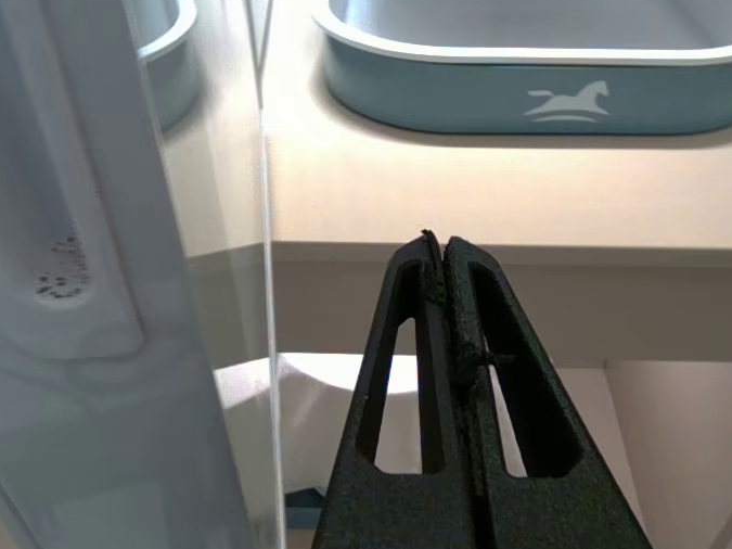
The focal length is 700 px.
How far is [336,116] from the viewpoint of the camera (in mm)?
510

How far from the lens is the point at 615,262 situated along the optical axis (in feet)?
1.323

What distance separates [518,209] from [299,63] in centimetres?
24.3

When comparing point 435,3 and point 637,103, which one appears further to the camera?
point 435,3

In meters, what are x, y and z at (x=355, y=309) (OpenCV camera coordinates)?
(-0.006, 0.022, 0.434)

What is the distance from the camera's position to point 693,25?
24.46 inches

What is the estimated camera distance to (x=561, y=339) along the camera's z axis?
44.3 centimetres

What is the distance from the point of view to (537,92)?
0.470 m

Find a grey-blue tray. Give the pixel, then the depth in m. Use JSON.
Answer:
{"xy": [543, 14], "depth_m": 0.658}

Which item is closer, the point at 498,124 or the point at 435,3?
the point at 498,124

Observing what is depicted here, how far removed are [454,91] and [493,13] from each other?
0.229m

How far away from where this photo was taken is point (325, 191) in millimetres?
442

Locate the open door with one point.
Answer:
(12,178)

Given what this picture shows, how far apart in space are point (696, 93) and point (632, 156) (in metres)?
0.060

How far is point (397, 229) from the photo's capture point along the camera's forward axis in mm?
412

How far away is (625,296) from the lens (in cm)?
42.1

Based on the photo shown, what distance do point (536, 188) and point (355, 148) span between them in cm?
12.4

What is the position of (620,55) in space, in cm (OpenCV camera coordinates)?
(16.6, -14.2, 45.7)

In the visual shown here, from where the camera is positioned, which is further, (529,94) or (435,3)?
(435,3)
